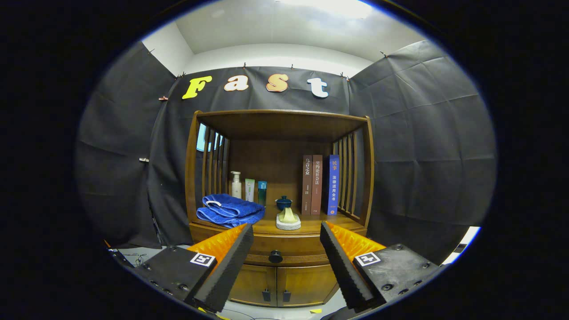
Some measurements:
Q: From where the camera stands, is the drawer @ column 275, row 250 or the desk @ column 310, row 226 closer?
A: the drawer
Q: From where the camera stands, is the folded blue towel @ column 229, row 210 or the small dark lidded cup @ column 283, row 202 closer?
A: the folded blue towel
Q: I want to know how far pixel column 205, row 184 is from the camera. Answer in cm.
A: about 46.4 cm
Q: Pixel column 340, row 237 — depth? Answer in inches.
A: about 4.1 in
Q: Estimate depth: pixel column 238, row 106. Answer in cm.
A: about 107.2 cm
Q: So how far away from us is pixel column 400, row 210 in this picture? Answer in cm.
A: about 65.6 cm
